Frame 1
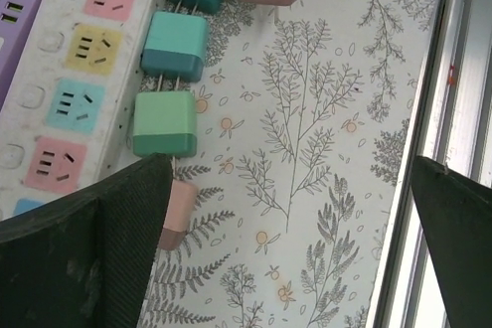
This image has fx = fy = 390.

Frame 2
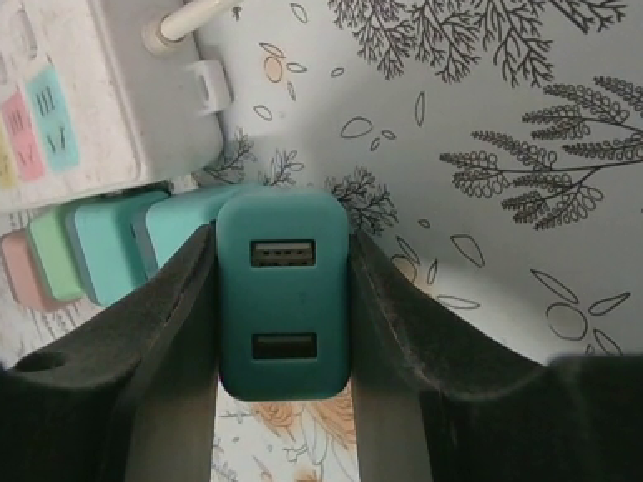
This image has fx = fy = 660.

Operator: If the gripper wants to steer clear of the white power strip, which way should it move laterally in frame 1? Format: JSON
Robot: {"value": "right"}
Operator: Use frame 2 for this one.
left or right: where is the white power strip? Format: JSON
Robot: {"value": "left"}
